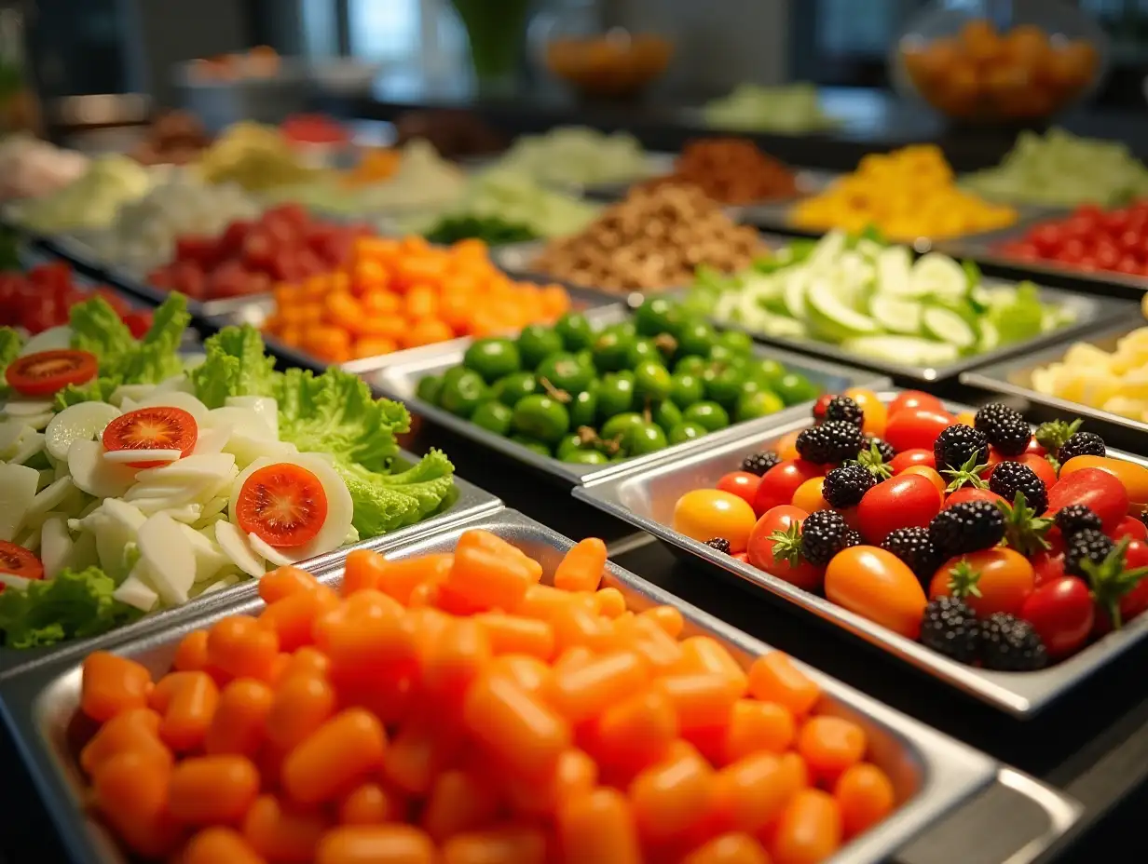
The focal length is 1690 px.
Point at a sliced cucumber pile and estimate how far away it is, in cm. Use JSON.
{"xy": [881, 301], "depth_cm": 86.6}
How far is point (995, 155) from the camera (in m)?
1.218
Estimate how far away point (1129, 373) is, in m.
0.750
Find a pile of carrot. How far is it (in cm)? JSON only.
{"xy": [470, 731], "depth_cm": 52.7}
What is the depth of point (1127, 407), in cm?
73.2
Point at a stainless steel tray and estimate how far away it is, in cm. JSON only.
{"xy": [451, 356], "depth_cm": 85.3}
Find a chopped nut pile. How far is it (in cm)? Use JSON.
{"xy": [651, 243], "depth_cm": 101.5}
